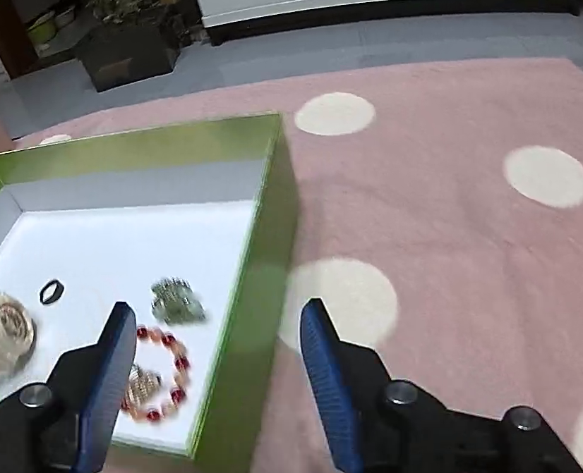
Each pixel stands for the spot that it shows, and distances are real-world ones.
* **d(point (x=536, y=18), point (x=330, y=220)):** 178.2 centimetres
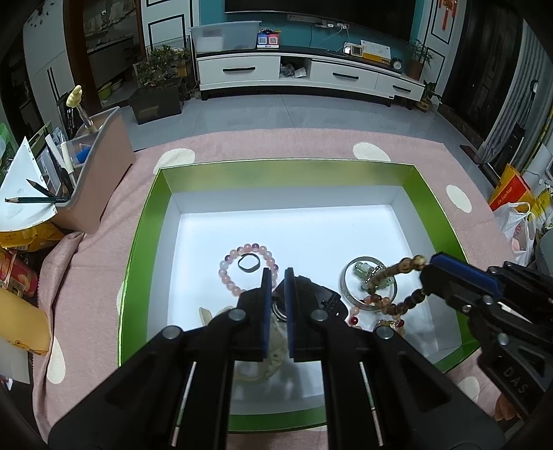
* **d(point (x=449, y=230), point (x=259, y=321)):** 19.2 centimetres
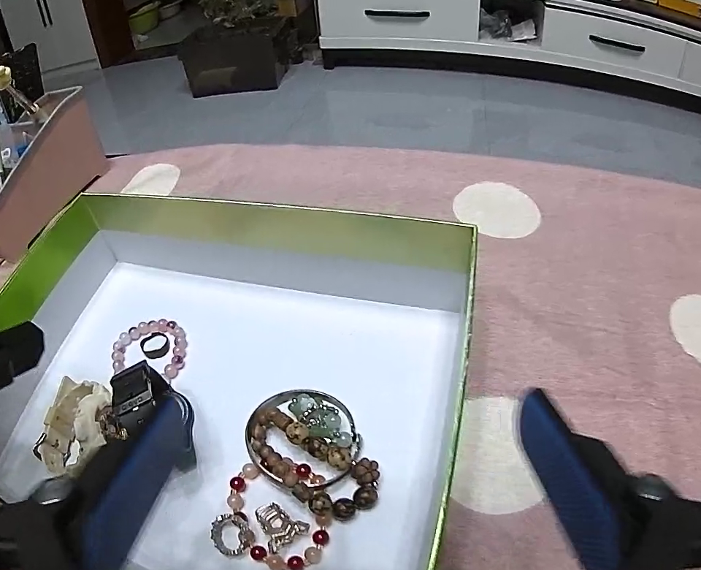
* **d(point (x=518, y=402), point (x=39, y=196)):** 45.5 centimetres
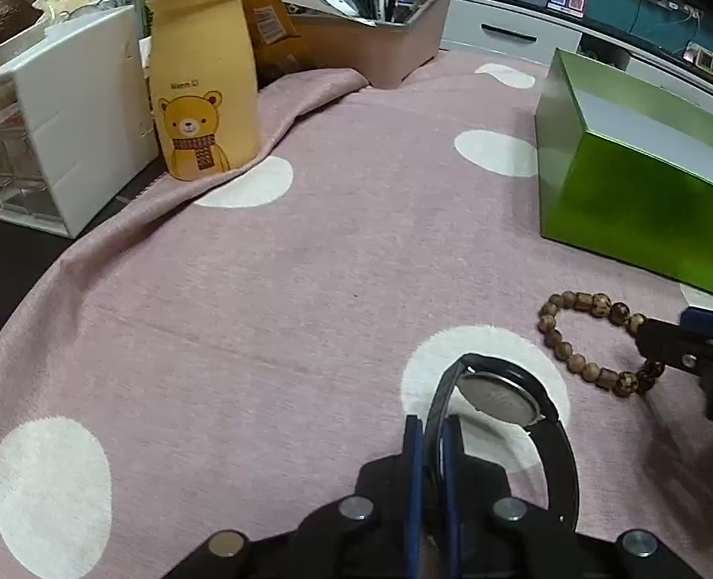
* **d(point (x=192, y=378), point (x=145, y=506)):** 5.6 centimetres
